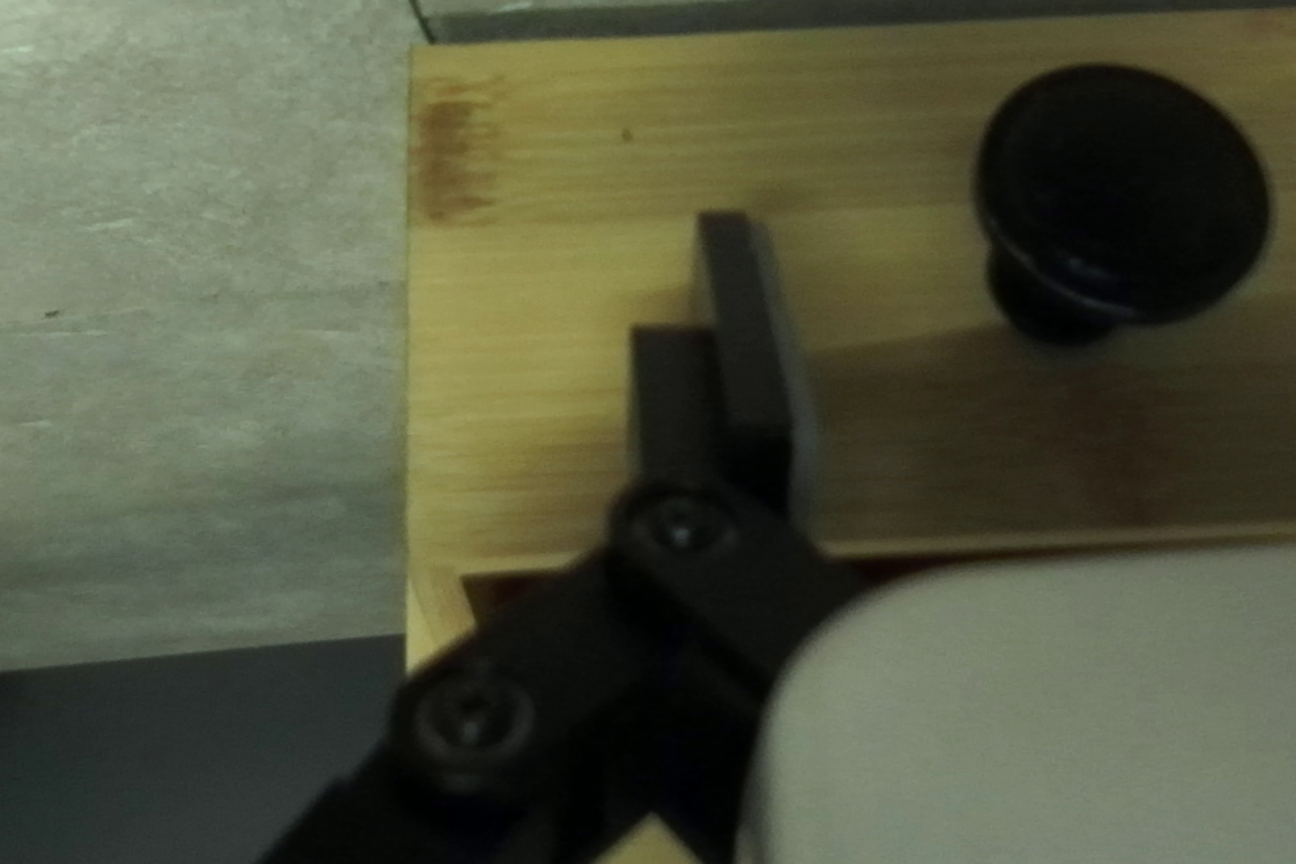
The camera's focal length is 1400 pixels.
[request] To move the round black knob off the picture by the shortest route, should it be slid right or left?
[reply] right
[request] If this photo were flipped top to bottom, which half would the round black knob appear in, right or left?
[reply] right
